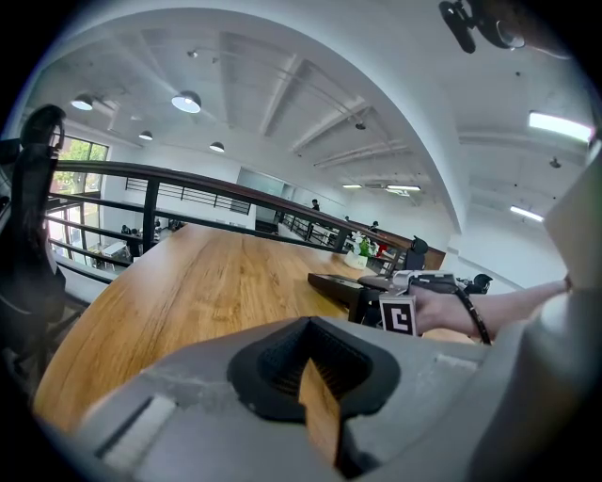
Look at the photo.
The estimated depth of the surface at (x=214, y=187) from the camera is 0.6 metres.
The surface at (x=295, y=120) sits 3.3 metres from the camera.
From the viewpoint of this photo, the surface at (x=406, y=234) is 4.2 metres away.
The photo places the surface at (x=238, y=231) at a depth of 0.8 metres.
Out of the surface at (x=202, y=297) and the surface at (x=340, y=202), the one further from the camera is the surface at (x=340, y=202).
